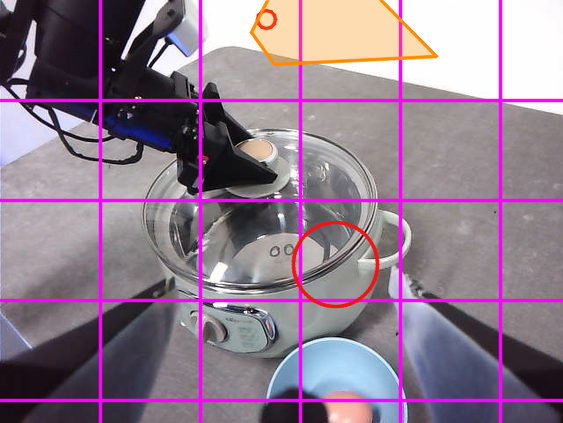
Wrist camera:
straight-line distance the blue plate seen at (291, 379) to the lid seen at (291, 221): 198 millimetres
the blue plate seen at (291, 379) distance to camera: 383 millimetres
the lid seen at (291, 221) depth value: 513 millimetres
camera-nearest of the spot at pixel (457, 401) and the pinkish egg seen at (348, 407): The spot at pixel (457, 401)
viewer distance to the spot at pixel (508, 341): 90 millimetres
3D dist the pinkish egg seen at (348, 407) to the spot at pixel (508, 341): 300 millimetres
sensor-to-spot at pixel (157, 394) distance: 418 millimetres
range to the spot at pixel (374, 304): 469 millimetres
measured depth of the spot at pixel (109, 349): 87 millimetres
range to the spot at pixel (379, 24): 791 millimetres
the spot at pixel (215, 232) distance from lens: 493 millimetres
